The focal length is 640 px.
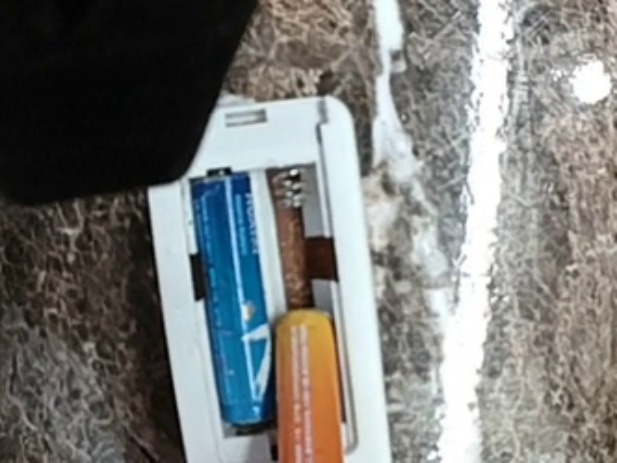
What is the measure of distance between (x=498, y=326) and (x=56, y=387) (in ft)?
0.302

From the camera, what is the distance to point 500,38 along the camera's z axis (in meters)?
0.126

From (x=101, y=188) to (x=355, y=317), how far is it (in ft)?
0.227

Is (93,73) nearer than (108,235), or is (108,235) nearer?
(93,73)

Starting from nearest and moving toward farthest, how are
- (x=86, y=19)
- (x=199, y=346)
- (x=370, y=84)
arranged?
(x=86, y=19) < (x=199, y=346) < (x=370, y=84)

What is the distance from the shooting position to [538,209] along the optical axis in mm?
128

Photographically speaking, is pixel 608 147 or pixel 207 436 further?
pixel 608 147

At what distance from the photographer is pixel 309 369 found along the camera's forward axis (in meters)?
0.100

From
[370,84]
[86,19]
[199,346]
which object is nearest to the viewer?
[86,19]

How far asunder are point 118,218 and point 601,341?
0.106 metres

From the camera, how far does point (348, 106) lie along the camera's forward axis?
124 mm

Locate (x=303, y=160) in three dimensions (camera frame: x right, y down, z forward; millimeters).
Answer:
(-1, -12, 107)

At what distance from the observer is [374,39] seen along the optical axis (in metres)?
0.124

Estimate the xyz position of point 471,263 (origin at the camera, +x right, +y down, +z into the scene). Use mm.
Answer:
(33, 7, 127)

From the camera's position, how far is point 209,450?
104 mm

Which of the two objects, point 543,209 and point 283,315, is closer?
point 283,315

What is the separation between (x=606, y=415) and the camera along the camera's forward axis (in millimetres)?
131

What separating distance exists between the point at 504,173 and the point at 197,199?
0.208 ft

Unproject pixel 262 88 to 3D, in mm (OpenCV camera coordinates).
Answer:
(-9, -28, 123)

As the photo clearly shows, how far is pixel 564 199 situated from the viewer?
0.128 metres

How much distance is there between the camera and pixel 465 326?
0.128m

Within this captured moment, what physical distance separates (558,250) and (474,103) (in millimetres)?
36
